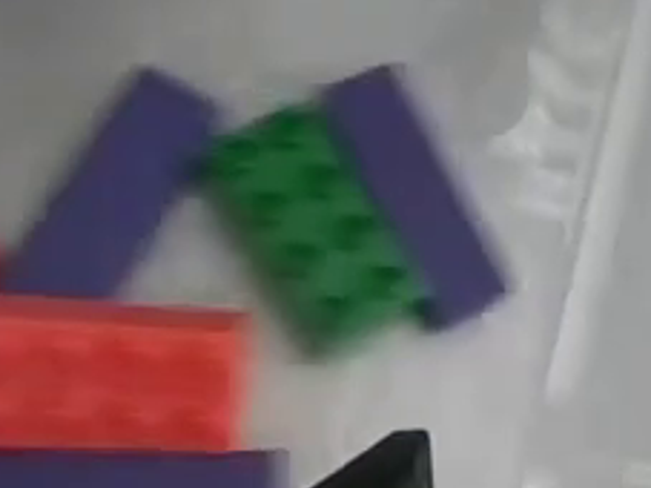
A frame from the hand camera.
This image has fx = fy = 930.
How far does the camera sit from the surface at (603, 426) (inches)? ~10.5in
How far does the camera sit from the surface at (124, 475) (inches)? ~9.3in
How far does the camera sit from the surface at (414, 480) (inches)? ~3.7in
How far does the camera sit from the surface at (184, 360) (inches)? ~9.2in
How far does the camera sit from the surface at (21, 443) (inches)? ~9.2in
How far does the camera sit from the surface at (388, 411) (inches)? ~10.3in
